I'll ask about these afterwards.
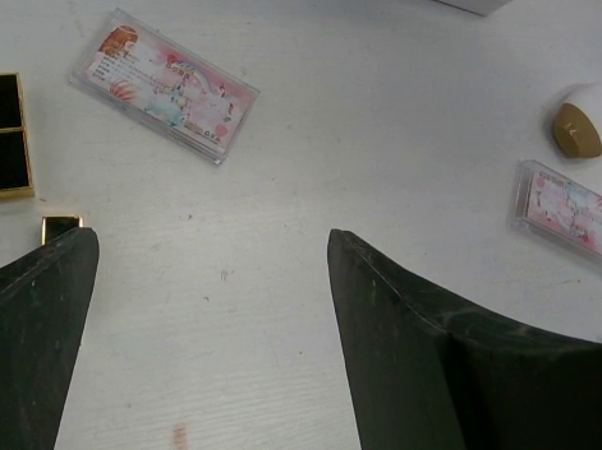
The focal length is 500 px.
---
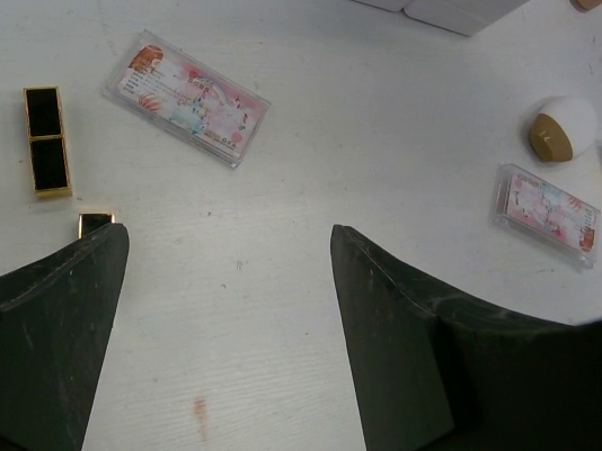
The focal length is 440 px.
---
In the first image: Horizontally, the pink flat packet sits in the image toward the left.
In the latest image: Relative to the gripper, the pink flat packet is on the left.
